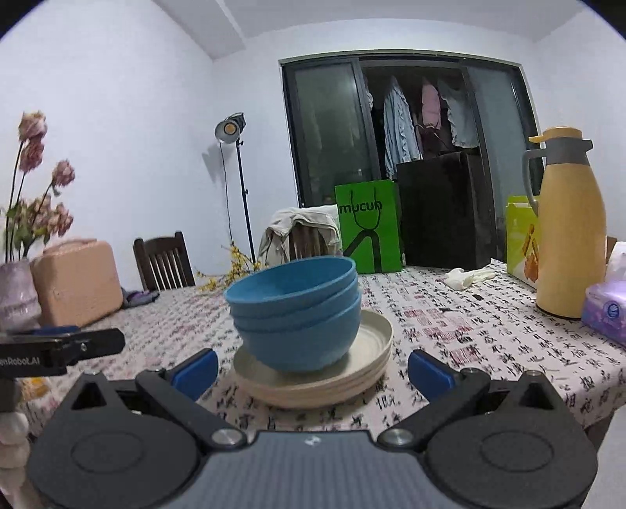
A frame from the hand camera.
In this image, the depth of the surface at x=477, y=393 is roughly 0.07 metres.
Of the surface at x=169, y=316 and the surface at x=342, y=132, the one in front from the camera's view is the surface at x=169, y=316.
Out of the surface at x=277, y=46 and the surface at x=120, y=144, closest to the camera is the surface at x=120, y=144.
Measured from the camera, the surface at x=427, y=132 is 2.65 metres away.
